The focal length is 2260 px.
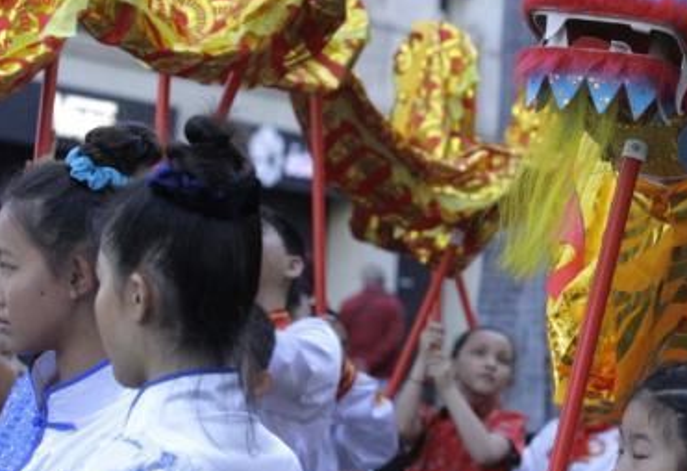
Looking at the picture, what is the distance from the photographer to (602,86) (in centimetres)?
390

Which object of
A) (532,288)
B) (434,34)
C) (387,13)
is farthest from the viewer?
(387,13)

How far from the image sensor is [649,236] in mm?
4640

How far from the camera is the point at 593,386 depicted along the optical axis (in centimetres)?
474

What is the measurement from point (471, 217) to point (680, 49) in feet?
9.78

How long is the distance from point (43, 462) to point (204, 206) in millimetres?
478

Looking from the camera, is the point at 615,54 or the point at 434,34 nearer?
the point at 615,54

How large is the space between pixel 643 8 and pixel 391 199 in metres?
2.98

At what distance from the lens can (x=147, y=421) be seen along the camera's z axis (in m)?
3.06

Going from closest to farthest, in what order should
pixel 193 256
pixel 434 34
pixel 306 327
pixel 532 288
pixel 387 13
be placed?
pixel 193 256, pixel 306 327, pixel 434 34, pixel 532 288, pixel 387 13

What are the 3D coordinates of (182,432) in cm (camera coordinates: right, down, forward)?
(-22, 27, 306)

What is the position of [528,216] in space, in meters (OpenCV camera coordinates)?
(0.33, -0.03, 4.05)

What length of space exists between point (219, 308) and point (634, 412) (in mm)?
1022

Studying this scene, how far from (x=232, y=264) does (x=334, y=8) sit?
2.42 metres

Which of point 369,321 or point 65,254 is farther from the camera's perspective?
point 369,321

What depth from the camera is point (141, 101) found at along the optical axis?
647 inches

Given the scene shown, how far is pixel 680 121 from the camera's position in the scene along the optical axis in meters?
4.09

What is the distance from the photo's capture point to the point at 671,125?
13.4 feet

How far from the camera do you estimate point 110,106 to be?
1597 cm

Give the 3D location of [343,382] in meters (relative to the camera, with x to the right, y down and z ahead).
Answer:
(0.00, 0.41, 6.32)

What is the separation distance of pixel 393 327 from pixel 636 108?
8.07 m

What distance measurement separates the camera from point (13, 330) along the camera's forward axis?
142 inches
